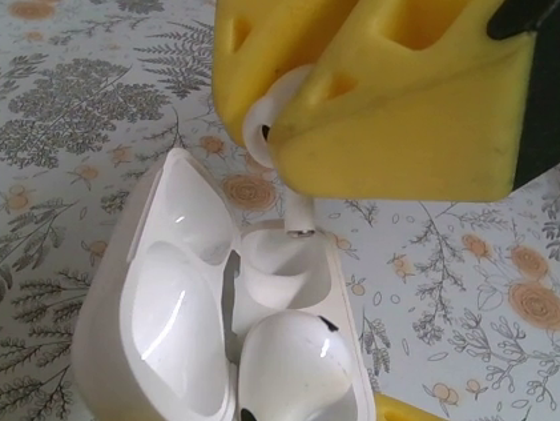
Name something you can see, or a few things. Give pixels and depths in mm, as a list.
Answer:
- white earbud (262, 125): 86 mm
- seated earbud (291, 392): 64 mm
- charging case (185, 339): 66 mm

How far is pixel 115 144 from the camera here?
0.365 m

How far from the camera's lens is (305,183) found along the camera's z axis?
0.085 metres

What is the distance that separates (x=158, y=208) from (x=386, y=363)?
0.728 feet

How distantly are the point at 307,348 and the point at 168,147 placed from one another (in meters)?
0.327

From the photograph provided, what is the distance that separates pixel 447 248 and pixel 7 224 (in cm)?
27.6

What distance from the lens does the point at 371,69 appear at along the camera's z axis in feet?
0.238

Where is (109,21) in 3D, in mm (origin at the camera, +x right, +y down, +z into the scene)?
(-164, -181, 506)

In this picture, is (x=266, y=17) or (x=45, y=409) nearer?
(x=266, y=17)

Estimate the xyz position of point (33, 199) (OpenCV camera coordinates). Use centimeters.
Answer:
(-14.8, -0.7, 31.1)

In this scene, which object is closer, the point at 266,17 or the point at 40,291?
the point at 266,17

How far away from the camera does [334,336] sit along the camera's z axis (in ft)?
0.219

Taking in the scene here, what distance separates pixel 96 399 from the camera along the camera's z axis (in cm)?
5.7

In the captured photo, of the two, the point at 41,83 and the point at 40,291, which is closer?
the point at 40,291

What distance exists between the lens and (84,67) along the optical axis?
434 millimetres

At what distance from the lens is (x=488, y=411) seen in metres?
0.261

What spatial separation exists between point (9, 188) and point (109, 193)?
0.058 metres

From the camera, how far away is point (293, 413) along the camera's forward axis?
6.4 centimetres
